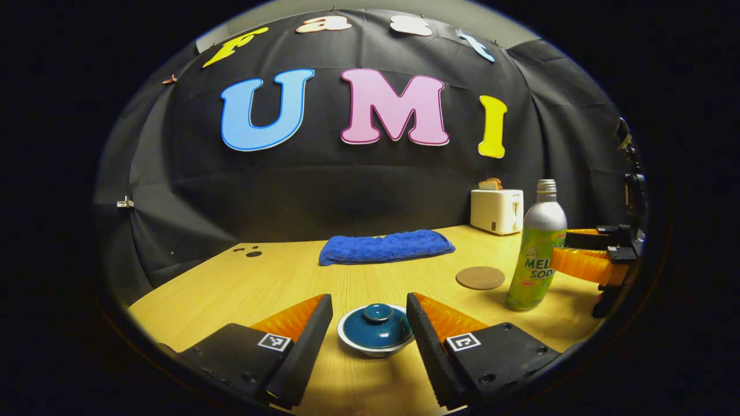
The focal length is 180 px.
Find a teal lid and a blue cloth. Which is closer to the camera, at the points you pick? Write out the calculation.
Teal lid: at (376, 328), depth: about 11.6 cm
Blue cloth: at (422, 243), depth: about 41.2 cm
Depths: 11.6 < 41.2
Closer to the camera: teal lid
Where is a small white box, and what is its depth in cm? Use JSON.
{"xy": [497, 205], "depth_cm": 47.1}
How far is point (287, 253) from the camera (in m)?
0.470
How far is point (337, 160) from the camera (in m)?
0.503
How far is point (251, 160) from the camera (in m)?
0.465
